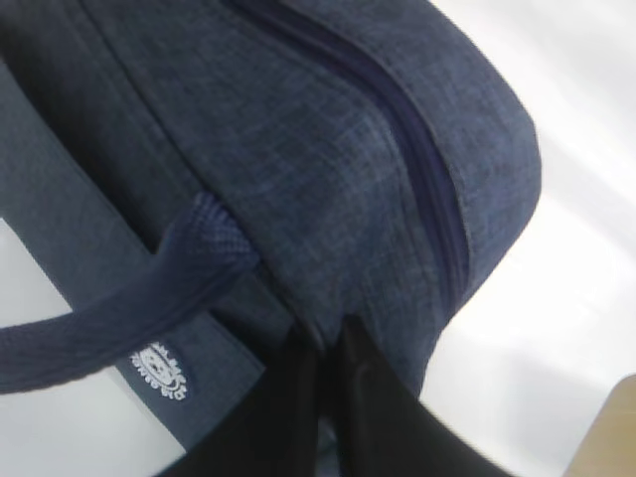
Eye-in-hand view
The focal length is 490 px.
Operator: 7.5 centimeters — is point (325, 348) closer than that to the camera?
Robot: No
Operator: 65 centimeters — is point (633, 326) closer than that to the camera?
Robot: Yes
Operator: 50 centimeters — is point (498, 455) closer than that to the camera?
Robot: Yes
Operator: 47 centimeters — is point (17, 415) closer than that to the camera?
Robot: Yes
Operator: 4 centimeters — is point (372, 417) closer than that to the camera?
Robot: No
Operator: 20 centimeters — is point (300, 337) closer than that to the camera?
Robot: Yes
